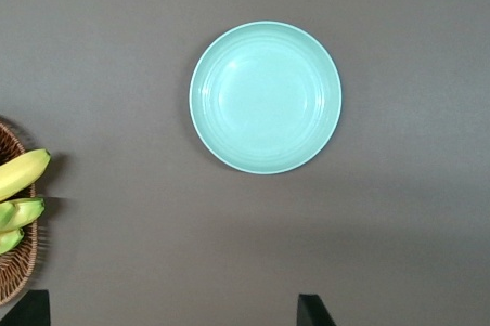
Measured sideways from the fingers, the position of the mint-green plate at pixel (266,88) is 98 mm right.
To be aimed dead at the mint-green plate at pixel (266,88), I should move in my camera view up.
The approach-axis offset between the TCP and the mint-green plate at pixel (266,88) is 415 mm.
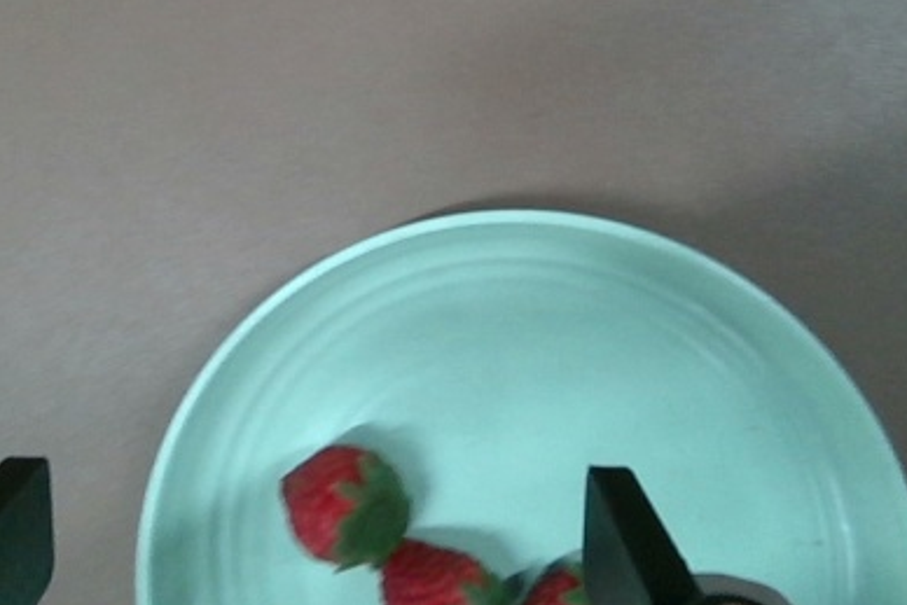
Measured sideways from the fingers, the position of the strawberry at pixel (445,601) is 28 mm right.
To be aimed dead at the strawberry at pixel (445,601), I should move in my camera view down.
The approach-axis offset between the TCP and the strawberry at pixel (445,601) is 60 mm.
